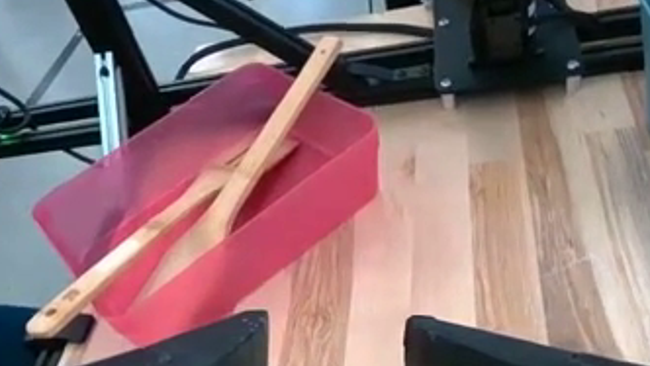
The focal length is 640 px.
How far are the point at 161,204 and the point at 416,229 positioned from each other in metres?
0.245

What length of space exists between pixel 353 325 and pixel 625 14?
39.3 cm

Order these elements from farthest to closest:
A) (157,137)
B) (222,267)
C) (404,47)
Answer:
1. (404,47)
2. (157,137)
3. (222,267)

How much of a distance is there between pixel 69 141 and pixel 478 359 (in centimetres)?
71.1

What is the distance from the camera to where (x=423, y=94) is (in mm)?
616

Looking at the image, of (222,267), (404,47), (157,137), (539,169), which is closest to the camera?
(222,267)

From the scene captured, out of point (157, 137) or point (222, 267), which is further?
point (157, 137)

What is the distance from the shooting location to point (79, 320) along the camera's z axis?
0.501m

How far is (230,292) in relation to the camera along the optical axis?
0.470 m

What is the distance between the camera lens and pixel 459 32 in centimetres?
63.1

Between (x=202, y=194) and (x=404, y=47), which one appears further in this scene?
(x=404, y=47)

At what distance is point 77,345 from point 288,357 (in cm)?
18.0

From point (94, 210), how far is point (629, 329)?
1.422 ft

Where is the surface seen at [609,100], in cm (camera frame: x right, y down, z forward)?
(23.9, -6.8, 55.6)

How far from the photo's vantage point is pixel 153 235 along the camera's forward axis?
473 millimetres

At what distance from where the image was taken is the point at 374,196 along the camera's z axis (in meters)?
0.536

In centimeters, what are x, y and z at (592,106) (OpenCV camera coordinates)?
(22.5, -6.3, 55.7)

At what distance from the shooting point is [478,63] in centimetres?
59.5

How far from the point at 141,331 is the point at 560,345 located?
27.8 cm

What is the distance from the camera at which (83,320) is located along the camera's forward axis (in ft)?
1.641

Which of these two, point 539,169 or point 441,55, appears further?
point 441,55

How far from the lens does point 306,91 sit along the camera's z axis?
545 mm

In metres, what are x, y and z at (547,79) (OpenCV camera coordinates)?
(0.190, -0.088, 0.567)
